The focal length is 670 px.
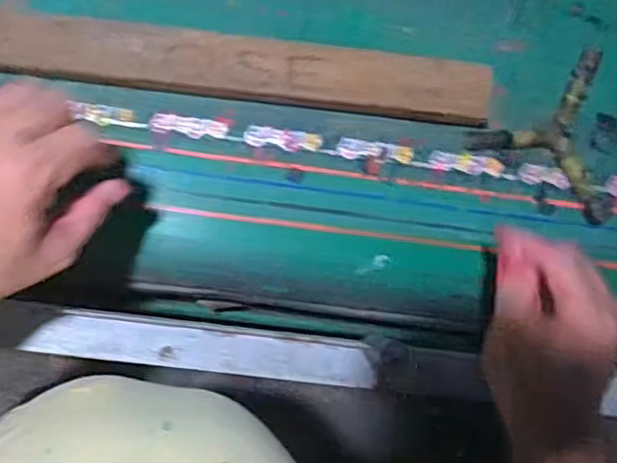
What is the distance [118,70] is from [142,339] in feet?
0.682

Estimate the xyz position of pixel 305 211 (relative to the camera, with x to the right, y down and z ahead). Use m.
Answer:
(-0.004, -0.016, 0.553)

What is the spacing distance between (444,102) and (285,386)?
25.5cm

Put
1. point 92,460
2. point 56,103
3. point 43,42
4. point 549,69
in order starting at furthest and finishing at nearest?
point 549,69 → point 43,42 → point 56,103 → point 92,460

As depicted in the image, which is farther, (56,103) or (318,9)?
(318,9)

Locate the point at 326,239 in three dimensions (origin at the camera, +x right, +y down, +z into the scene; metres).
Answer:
(0.013, 0.007, 0.560)

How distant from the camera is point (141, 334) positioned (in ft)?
1.697

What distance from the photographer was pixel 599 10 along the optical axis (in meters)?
0.601

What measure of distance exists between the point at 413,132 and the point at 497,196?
0.090 meters

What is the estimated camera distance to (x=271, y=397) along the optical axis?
539 mm

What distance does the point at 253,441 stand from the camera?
0.406 meters

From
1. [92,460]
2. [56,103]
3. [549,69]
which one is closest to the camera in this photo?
[92,460]

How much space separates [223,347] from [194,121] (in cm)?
18.2

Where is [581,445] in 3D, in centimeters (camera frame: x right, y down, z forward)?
(17.0, 13.6, 43.3)

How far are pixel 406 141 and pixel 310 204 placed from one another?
0.093m

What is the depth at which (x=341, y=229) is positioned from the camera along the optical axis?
1.834 ft

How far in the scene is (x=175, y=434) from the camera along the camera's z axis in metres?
0.365

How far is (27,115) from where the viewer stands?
1.157 feet

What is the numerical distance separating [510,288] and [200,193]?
24.5cm

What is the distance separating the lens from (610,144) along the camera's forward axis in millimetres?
591

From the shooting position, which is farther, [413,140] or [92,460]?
[413,140]

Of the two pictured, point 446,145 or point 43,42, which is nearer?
point 43,42

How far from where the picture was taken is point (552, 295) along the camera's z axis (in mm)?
419
